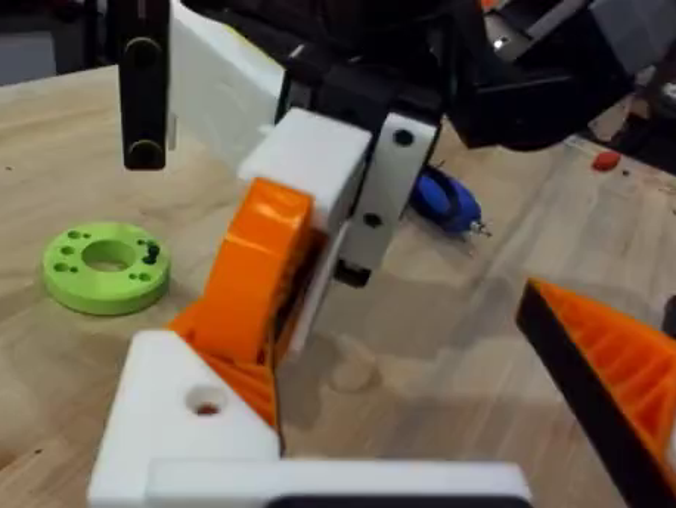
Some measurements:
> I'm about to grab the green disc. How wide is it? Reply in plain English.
Maybe 0.085 m.
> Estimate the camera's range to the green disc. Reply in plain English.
0.404 m, roughly.
